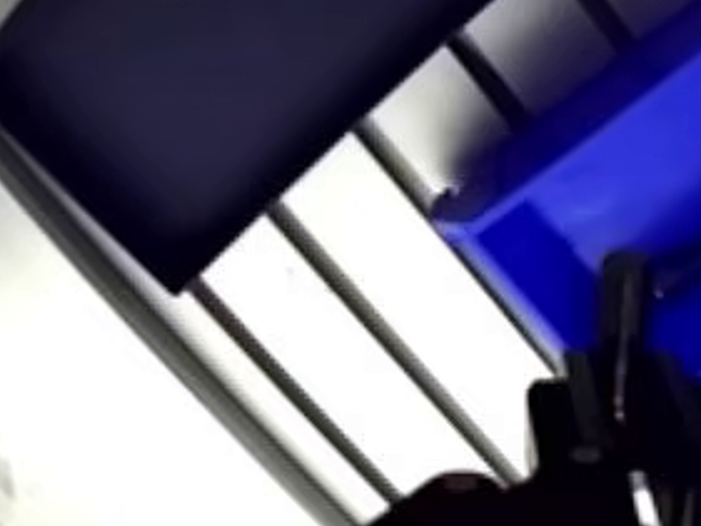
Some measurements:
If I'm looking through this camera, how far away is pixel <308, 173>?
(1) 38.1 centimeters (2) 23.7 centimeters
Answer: (1) 38.1 centimeters
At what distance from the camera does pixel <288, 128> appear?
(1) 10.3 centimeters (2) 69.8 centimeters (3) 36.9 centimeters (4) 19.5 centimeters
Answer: (3) 36.9 centimeters
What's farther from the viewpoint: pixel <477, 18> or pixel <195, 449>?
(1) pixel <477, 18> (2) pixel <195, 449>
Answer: (2) pixel <195, 449>
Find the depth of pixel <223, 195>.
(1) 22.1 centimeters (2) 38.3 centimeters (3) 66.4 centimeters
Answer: (2) 38.3 centimeters
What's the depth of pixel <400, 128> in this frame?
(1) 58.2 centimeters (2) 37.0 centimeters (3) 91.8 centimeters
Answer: (2) 37.0 centimeters
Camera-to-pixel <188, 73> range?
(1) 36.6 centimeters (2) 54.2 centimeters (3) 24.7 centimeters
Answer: (1) 36.6 centimeters
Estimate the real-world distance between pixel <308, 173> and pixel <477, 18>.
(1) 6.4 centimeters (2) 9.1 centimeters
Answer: (2) 9.1 centimeters
